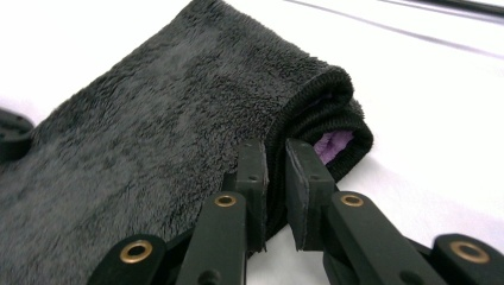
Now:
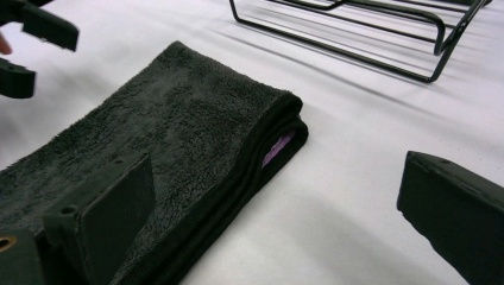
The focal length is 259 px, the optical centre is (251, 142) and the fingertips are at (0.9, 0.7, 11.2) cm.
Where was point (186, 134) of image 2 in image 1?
[202, 126]
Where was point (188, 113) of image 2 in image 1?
[208, 95]
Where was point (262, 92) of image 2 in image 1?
[309, 72]
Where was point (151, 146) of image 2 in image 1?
[158, 137]
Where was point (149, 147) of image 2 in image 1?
[155, 138]
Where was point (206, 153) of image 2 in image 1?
[225, 159]
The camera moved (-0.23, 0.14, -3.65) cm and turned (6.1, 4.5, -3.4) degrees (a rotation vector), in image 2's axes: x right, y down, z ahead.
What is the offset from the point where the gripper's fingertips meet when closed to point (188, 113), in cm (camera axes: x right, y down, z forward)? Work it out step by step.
In image 1: (208, 95)
Lens distortion: small
Without the rotation = (208, 95) rotated by (-6.1, -4.5, 3.4) degrees = (190, 119)
Parallax in y = 119 - 113 = 6 px, too small to triangulate
Estimated depth: about 18.2 cm
Right of the camera = (x - centre x) * depth / focal length = (188 - 251) * 18.2 / 259 = -4.4 cm
Down from the camera = (y - centre y) * depth / focal length = (113 - 142) * 18.2 / 259 = -2.0 cm
From the fingertips = (right, down, depth) - fingertips = (-4.4, -2.0, 18.2) - (0.9, 0.7, 11.2) = (-5.3, -2.7, 7.0) cm
Between the fingers? no
